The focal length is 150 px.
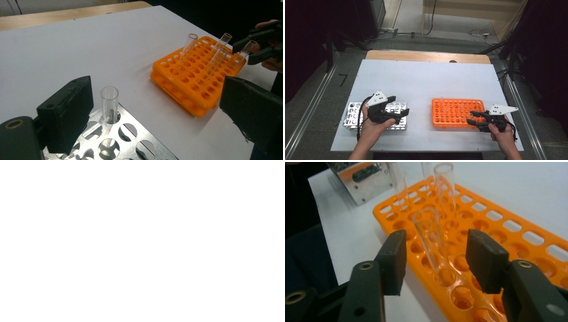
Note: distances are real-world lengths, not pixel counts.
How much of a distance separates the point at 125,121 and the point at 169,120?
123mm

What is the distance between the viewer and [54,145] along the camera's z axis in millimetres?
65

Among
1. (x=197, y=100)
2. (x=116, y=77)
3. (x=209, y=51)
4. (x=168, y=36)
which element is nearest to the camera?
(x=197, y=100)

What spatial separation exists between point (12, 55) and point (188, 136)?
34.7 centimetres

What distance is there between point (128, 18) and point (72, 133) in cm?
47.3

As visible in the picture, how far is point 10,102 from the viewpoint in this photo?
208mm

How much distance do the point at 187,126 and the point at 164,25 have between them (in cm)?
37.8

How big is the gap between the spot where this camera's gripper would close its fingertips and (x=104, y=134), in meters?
0.07

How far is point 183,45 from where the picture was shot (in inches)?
17.36

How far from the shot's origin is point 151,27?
473 mm

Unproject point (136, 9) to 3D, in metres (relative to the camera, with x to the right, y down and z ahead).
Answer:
(-0.021, -0.298, 0.605)

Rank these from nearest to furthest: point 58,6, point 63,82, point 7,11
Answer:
point 63,82
point 7,11
point 58,6

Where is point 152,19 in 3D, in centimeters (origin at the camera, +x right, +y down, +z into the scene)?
(3.9, -21.6, 51.6)

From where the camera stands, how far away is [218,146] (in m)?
0.24

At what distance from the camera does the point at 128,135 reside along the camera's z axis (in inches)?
5.52

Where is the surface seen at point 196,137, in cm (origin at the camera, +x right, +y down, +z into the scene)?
(9.1, 9.5, 23.7)

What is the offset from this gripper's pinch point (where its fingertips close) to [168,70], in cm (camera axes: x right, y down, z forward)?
(3.9, -2.0, 15.1)

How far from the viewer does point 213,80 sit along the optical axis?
0.892 feet

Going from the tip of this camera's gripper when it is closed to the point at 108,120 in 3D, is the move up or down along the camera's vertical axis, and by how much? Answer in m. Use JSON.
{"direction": "down", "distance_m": 0.038}

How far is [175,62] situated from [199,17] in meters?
0.89

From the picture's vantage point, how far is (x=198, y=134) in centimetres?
24.2

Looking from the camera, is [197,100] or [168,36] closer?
[197,100]

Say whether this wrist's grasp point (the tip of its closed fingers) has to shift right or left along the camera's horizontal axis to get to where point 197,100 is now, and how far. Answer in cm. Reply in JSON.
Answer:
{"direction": "right", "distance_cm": 8.0}

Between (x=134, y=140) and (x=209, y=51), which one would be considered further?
(x=209, y=51)

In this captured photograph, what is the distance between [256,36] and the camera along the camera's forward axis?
0.979 feet

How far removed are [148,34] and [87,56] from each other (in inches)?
8.19

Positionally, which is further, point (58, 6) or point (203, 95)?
point (58, 6)
